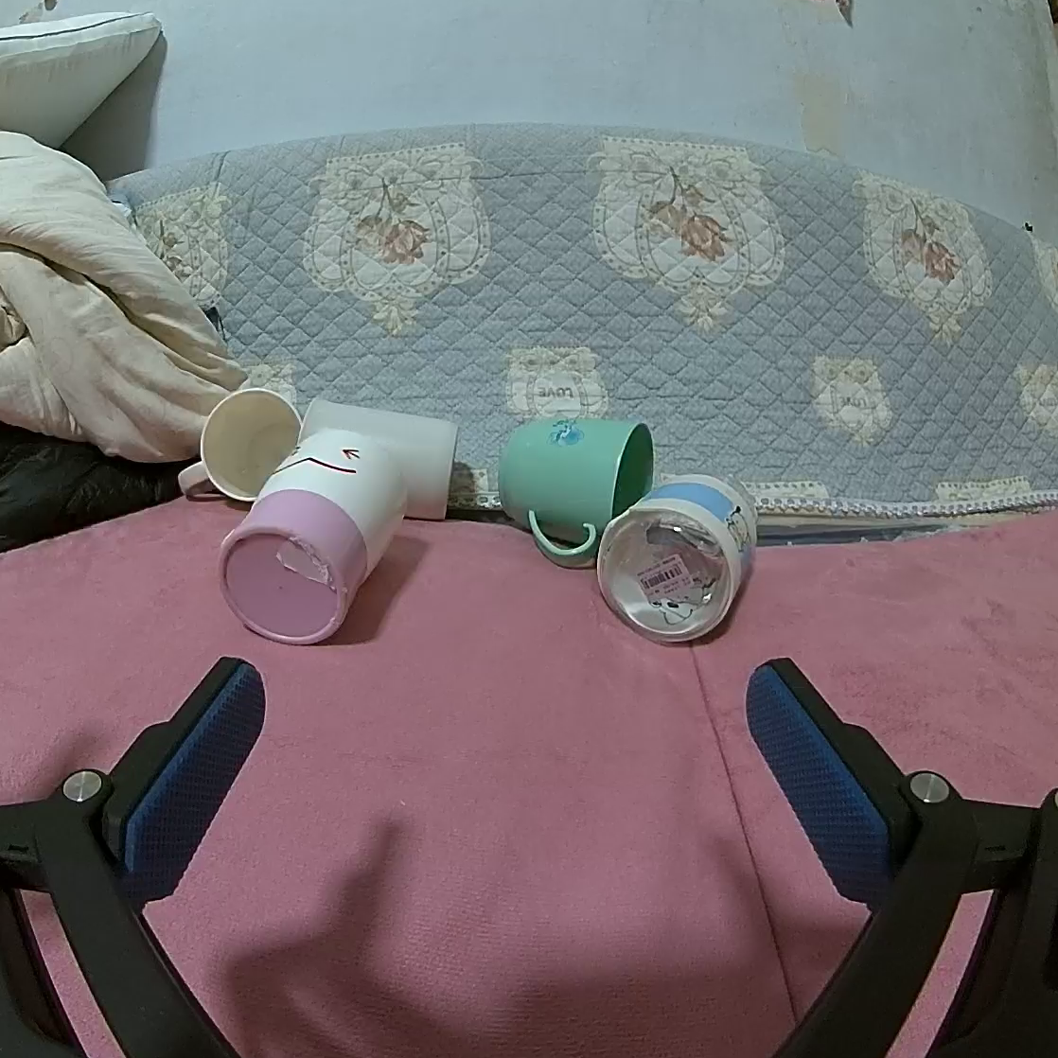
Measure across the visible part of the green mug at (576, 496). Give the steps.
Physical span: about 9.8 cm
Edge pixels: (576, 419), (576, 567)
Span in pixels = 567 - 419 = 148 px
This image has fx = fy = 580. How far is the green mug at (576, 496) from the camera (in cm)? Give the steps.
Distance = focal length * physical span / span in pixels = 580 * 9.8 / 148 = 38.4 cm
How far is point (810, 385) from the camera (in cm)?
49.1
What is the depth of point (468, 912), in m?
0.137
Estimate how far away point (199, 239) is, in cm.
54.4
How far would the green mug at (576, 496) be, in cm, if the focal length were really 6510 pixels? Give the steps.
Distance = focal length * physical span / span in pixels = 6510 * 9.8 / 148 = 431.1 cm
